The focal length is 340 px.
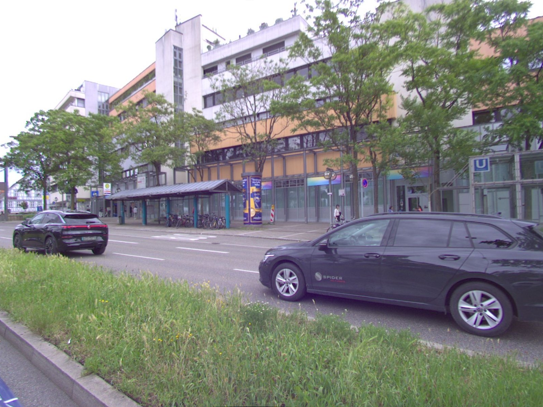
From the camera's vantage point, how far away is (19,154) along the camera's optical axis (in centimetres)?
3464

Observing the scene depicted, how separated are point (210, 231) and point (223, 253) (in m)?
11.9

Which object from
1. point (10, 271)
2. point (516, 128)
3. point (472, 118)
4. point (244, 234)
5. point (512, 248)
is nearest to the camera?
point (512, 248)

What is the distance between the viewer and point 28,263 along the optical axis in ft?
21.4

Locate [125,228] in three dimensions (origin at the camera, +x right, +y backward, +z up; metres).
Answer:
(-13.17, -29.69, -2.14)

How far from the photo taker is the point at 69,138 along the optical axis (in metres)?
35.5

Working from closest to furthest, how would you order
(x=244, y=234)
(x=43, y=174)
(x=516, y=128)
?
(x=516, y=128), (x=244, y=234), (x=43, y=174)

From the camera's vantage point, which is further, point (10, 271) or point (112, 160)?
point (112, 160)

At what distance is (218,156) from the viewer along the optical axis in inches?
1791

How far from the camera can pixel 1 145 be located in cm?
3659

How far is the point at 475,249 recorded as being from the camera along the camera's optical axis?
4223 millimetres

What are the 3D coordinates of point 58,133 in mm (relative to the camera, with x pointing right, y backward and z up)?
(-22180, -34026, 7081)

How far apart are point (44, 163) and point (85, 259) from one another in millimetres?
36436

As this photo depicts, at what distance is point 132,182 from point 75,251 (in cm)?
4244

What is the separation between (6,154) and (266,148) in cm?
2769

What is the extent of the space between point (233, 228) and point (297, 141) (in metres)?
13.8

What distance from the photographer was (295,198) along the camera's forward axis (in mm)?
33420

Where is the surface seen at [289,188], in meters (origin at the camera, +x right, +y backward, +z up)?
(1.65, -30.80, 1.36)

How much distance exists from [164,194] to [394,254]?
24.3 meters

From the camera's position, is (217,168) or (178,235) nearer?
(178,235)

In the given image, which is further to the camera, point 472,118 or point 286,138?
point 286,138

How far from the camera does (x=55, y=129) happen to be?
36.3 metres

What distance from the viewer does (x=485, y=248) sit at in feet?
13.9
